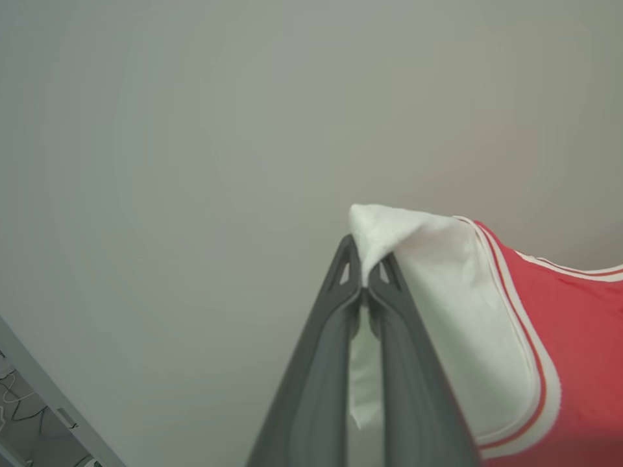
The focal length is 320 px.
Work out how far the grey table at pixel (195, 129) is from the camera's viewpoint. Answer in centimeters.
About 31.7 centimeters.
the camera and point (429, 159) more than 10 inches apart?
Yep
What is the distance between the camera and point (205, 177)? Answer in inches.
Somewhere near 13.1 inches.
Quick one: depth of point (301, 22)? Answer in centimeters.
Approximately 29.5 centimeters.
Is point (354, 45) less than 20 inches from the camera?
Yep
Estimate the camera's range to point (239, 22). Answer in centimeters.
It's 29.5 centimeters away.
